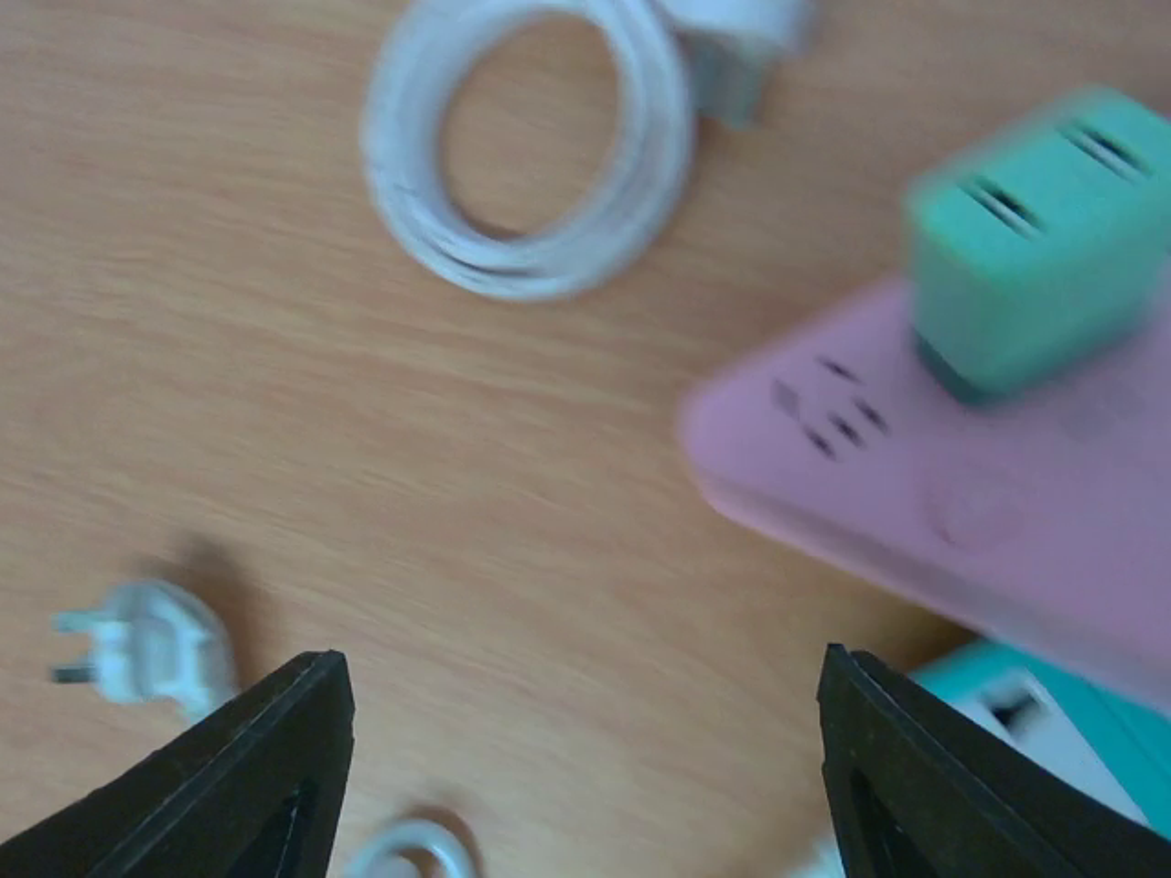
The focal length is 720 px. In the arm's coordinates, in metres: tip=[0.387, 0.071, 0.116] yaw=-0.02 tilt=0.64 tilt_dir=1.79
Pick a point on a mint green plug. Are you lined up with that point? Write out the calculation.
Mint green plug: at (1038, 229)
Where the gripper would land if lowered vertically: (654, 619)
Gap right in the image: about 0.071 m
Gap up in the image: about 0.069 m
Image right, in the arm's axes = (cos(yaw), sin(yaw)) = (cos(-0.02), sin(-0.02)) = (1.000, -0.020)
Image up, in the arm's axes = (-sin(yaw), cos(yaw)) = (0.020, 1.000)
Move = gap right * image right + gap up * image up = 0.071 * (1.000, -0.020) + 0.069 * (0.020, 1.000) = (0.072, 0.068) m
New position = tip + move = (0.387, 0.071) + (0.072, 0.068) = (0.459, 0.139) m
Distance to move = sqrt(0.072^2 + 0.068^2) = 0.099 m
Lined up (within 0.02 m)? 0.099 >= 0.02, so no
